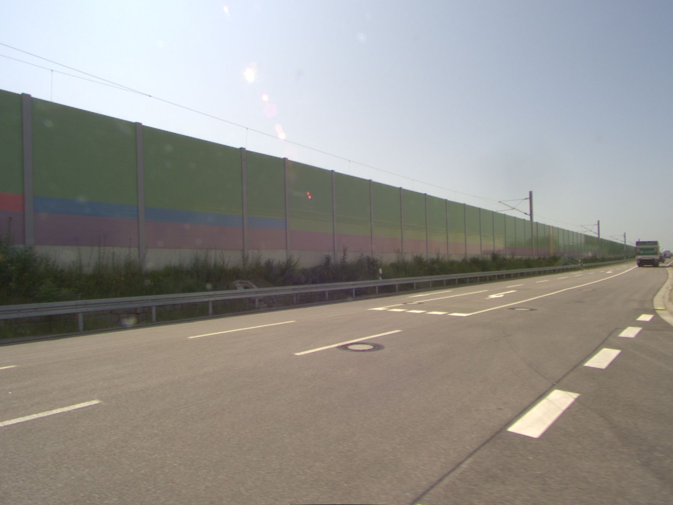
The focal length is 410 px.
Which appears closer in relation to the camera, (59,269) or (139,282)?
(59,269)

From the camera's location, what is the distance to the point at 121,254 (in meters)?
15.0

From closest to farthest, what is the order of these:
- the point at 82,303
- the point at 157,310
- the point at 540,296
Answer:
the point at 82,303 < the point at 157,310 < the point at 540,296

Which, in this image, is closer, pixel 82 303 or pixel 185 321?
pixel 82 303

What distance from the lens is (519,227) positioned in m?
51.2

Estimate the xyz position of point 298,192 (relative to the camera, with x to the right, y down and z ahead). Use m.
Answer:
(-2.05, -3.08, 22.09)

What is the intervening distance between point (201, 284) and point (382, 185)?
15.8 metres

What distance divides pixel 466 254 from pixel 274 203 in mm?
23464

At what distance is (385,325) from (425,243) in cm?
2353

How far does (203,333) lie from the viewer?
9153 millimetres

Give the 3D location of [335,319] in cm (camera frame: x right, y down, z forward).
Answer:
(-1, 174, 1111)

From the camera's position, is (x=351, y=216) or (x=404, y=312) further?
(x=351, y=216)

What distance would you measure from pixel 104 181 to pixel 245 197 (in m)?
6.13

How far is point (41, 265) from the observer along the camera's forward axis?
42.9 feet

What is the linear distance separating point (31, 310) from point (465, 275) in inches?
1046

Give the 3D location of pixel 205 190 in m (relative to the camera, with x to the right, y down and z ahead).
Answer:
(-5.66, -2.58, 17.82)

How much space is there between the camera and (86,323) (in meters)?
12.2

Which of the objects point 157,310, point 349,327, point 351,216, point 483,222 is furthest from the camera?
point 483,222

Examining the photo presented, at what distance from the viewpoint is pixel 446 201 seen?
35831mm

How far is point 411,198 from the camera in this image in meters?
31.2

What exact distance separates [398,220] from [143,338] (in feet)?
75.4

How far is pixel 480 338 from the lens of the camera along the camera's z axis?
8043 mm

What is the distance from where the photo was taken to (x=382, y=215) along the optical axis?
2816 cm
